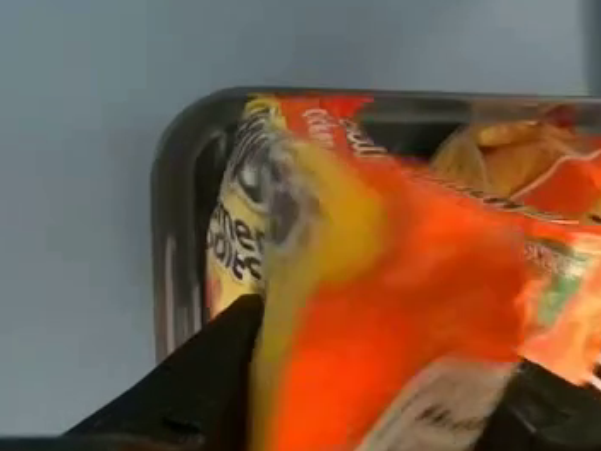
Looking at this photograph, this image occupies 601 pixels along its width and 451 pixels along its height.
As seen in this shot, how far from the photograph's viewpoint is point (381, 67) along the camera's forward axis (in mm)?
224

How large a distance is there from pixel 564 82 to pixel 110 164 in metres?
0.192

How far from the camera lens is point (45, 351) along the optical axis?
8.74 inches

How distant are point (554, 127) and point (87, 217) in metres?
0.171

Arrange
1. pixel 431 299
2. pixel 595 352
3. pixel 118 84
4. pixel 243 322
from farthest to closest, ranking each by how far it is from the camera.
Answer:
1. pixel 118 84
2. pixel 595 352
3. pixel 243 322
4. pixel 431 299

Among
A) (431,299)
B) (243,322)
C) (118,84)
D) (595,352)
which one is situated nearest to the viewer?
(431,299)

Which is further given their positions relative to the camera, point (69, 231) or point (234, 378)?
point (69, 231)

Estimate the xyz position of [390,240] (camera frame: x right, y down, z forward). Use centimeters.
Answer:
(1.1, 0.2, 7.0)

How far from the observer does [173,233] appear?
0.205 m

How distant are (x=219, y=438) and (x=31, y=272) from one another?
17.9cm

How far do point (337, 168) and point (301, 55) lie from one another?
144mm

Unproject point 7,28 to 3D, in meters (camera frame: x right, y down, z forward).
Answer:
(-0.105, -0.071, 0.197)

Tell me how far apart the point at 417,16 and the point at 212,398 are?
0.196 meters

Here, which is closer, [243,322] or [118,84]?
[243,322]

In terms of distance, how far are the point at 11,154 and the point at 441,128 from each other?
0.519ft

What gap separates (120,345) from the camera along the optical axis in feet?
0.746

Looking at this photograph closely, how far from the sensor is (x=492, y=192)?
0.177 metres

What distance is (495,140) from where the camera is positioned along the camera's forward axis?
18.6 cm

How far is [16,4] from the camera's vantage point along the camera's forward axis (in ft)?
0.643

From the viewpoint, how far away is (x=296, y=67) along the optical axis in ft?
0.716

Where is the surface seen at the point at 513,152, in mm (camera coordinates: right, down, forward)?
(69, -23, 181)

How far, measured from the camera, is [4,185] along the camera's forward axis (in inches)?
8.15
